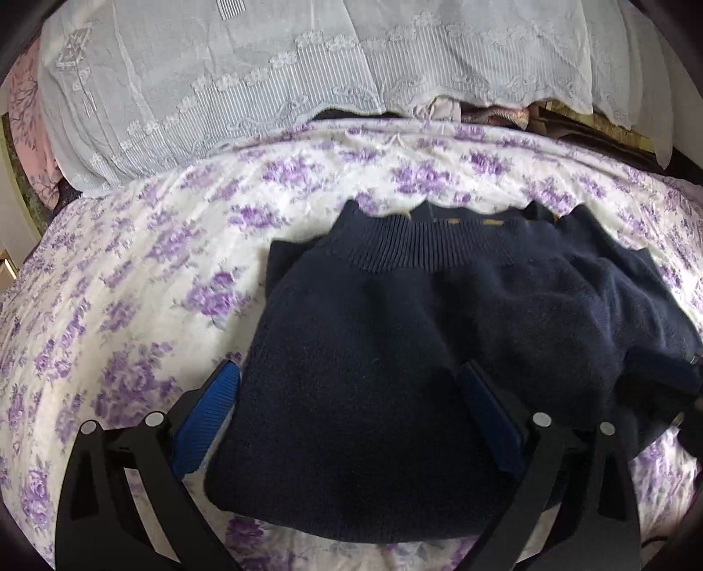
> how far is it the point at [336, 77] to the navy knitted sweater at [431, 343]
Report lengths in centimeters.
49.4cm
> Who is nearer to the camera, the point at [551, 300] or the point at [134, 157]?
The point at [551, 300]
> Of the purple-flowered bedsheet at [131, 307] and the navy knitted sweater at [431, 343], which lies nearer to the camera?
The navy knitted sweater
